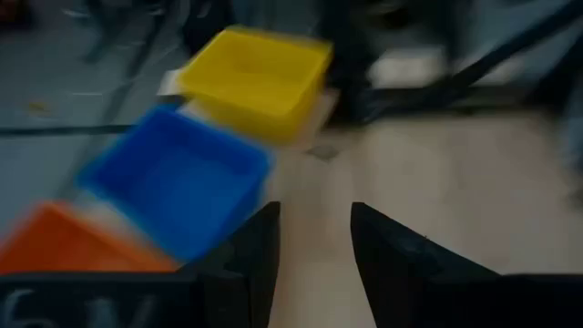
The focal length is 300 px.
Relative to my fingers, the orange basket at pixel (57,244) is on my left.
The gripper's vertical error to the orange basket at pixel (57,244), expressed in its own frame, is 125 mm down.
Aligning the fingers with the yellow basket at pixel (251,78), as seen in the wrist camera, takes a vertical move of 31 mm up.
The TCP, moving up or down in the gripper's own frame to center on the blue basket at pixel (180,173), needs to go 66 mm down.
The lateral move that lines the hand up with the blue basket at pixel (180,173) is 139 mm left.
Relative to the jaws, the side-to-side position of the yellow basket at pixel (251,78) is 69 mm left.
